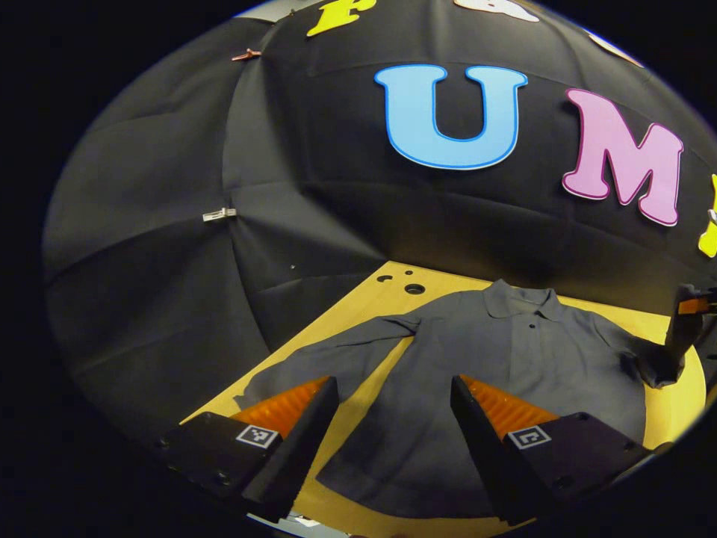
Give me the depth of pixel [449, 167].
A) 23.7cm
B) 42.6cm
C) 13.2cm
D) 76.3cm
B)
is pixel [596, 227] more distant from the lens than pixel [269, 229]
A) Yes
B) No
B)
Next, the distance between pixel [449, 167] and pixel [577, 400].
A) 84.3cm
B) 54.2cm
B)
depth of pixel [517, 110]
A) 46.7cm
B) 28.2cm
B)
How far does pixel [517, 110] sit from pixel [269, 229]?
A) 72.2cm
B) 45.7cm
A)
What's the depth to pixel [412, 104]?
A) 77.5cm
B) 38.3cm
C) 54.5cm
B)
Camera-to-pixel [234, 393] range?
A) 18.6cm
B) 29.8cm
B)
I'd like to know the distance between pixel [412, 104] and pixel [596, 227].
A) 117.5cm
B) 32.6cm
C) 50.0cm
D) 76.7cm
C)
